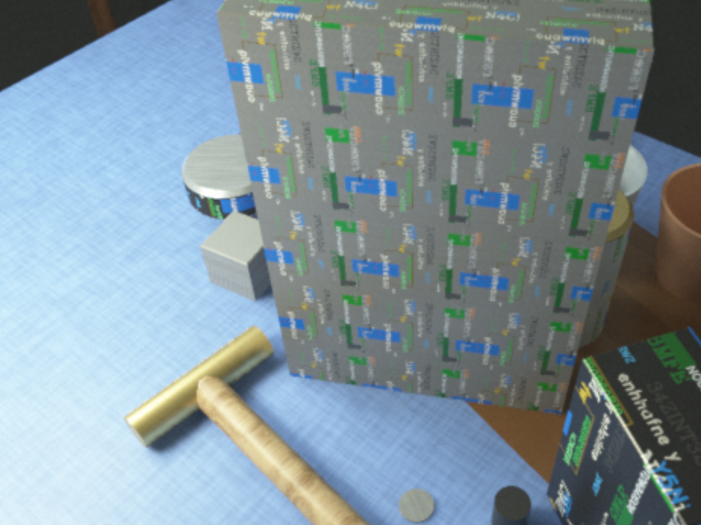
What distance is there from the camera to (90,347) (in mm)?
614

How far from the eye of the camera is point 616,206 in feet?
1.68

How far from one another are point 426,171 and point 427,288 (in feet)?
0.30

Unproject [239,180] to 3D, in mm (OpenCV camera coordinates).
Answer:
(-94, -70, 683)

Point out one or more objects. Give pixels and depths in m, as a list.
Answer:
- block [236,256]: 0.608 m
- box [433,168]: 0.407 m
- hammer [291,475]: 0.501 m

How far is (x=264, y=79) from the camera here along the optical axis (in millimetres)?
390

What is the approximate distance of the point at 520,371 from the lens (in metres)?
0.52

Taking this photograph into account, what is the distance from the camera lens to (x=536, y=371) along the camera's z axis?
1.687 ft

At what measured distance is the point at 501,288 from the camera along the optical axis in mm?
462

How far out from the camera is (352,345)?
1.764ft

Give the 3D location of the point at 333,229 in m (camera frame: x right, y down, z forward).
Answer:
(-0.009, -0.019, 0.457)

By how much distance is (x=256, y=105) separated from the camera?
0.40 meters
